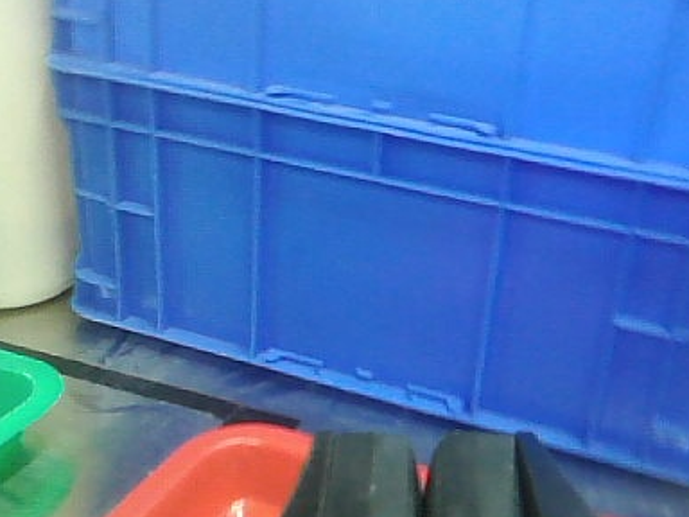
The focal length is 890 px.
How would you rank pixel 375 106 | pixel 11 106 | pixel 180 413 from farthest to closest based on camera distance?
1. pixel 11 106
2. pixel 180 413
3. pixel 375 106

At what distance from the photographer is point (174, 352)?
55.7 cm

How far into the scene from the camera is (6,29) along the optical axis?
0.515m

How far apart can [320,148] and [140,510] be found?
0.651 feet

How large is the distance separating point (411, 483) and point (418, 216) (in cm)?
36.1

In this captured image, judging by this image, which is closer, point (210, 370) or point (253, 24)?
point (253, 24)

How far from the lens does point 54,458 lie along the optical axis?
45.9cm

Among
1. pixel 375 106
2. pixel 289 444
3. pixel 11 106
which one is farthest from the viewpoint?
pixel 11 106

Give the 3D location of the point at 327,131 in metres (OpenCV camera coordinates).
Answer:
(-0.009, -0.065, 0.463)

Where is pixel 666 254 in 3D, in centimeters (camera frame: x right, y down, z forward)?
(15.2, -0.2, 41.0)

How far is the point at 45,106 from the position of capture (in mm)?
548

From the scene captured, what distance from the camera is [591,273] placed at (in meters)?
0.429

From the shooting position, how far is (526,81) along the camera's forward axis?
41.2cm

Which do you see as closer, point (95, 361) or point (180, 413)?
point (180, 413)

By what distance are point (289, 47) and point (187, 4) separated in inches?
2.40

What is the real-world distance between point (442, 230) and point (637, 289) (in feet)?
0.337

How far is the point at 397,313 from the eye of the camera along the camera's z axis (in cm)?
48.8

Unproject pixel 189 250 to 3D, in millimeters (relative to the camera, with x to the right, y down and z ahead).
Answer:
(-90, -5, 531)

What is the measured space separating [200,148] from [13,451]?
18.2cm

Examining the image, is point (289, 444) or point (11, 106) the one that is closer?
point (289, 444)

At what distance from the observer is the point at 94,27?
504mm

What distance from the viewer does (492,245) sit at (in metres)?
0.447

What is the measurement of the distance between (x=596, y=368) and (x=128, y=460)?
0.241 m
